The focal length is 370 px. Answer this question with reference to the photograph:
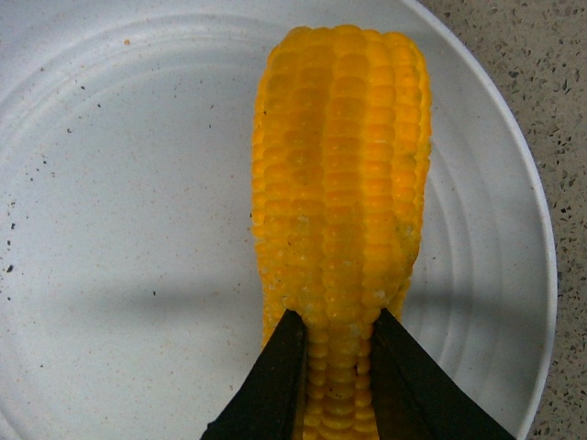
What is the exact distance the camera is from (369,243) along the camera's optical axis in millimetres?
85

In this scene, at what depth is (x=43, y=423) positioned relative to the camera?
0.451ft

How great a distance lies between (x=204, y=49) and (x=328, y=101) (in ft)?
0.218

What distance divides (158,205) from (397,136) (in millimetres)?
88

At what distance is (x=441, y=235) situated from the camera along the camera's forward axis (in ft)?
0.412

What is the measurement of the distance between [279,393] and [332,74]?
70 mm

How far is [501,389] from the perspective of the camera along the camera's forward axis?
119 mm

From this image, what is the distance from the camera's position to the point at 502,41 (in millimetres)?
134

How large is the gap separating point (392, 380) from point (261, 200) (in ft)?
0.167

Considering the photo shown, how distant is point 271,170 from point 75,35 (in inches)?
3.46

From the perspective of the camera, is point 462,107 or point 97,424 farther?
point 97,424

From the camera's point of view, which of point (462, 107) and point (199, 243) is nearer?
point (462, 107)

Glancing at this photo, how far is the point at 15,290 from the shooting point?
0.442ft

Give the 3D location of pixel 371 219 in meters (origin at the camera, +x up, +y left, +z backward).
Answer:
(0.001, -0.018, -0.085)

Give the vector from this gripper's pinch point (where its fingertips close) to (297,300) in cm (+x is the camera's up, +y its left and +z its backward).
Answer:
(0.4, 0.7, 1.2)

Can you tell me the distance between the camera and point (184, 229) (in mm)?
133

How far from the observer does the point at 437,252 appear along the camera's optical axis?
0.416 ft

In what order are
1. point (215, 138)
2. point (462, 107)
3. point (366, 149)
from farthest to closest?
point (215, 138) > point (462, 107) > point (366, 149)

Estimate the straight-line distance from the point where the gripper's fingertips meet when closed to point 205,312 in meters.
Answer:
0.054

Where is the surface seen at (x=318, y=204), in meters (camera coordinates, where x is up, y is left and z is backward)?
(0.005, -0.006, -0.085)

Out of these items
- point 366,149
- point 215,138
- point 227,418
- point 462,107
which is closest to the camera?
point 227,418

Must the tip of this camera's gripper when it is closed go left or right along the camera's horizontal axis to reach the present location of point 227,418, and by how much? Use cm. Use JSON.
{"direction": "left", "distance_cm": 1.9}

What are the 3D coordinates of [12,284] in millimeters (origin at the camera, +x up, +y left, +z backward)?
(-22, 105, -134)

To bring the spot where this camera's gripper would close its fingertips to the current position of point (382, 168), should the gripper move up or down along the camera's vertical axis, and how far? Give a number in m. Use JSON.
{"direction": "up", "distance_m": 0.036}

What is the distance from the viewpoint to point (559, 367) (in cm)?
14.0

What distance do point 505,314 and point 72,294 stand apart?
0.153 meters

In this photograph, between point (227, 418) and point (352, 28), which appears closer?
point (227, 418)
